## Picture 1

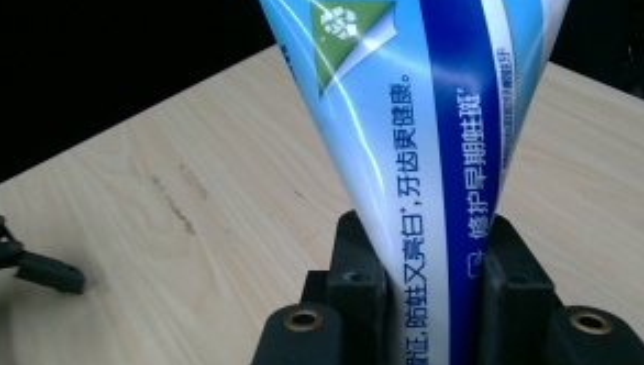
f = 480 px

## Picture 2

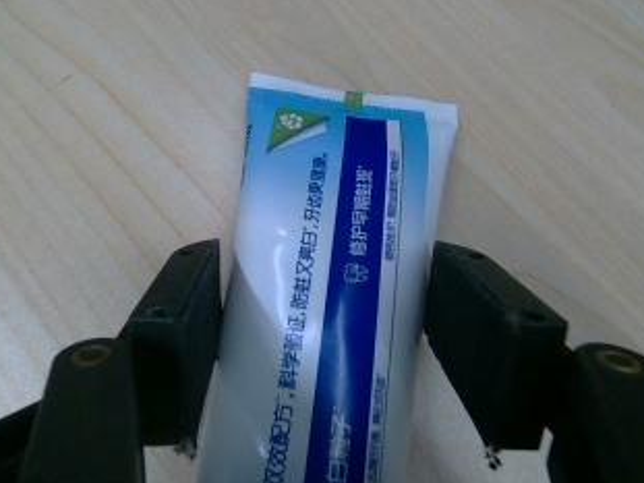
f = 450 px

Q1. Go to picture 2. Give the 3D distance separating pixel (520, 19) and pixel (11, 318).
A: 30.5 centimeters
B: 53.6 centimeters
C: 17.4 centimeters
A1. C

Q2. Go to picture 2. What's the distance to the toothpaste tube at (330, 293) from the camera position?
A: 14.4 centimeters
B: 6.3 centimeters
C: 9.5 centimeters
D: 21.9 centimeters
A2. C

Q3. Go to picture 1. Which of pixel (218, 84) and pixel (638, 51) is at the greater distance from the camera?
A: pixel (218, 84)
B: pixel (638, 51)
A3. B

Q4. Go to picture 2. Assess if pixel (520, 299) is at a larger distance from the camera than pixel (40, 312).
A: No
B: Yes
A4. A

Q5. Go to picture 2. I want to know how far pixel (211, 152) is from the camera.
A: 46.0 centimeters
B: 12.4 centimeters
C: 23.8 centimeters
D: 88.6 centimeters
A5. B

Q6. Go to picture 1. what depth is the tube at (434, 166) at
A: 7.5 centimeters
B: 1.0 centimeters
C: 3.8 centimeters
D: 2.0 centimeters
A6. A

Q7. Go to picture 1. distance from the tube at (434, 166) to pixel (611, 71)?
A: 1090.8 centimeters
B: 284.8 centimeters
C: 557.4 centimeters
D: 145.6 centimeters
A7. D

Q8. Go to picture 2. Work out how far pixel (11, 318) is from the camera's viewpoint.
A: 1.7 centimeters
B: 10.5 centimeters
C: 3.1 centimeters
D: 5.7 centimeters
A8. B

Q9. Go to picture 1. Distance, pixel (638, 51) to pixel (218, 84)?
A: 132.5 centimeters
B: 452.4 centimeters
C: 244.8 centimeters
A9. A

